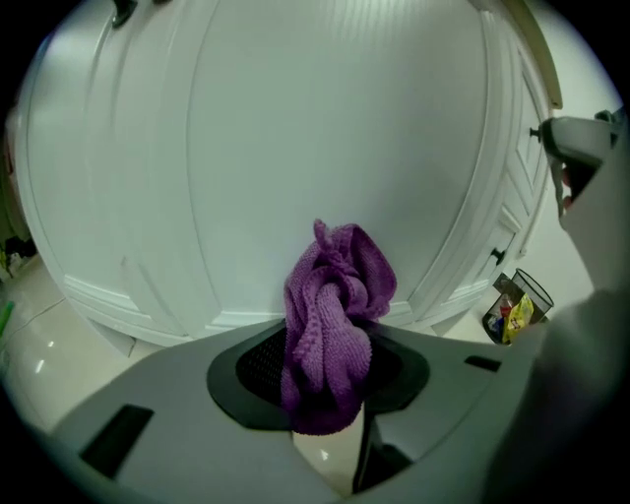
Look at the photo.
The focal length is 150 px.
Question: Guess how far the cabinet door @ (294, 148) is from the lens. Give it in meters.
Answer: I'd say 0.06 m.

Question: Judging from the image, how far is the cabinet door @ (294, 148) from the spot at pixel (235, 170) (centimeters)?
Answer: Approximately 3 cm.

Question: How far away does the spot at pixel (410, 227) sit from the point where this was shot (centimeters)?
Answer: Estimated at 10 cm.

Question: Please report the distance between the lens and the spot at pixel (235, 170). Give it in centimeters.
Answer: About 6 cm from the camera.

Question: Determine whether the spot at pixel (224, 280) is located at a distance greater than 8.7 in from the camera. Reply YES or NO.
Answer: NO

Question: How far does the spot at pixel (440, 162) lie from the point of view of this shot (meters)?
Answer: Depth: 0.08 m.

